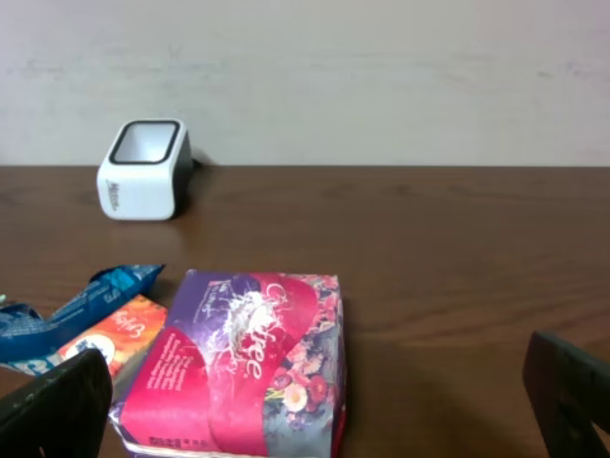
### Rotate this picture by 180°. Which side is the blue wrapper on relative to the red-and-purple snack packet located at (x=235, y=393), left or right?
right

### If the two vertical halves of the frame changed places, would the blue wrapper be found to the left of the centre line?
no

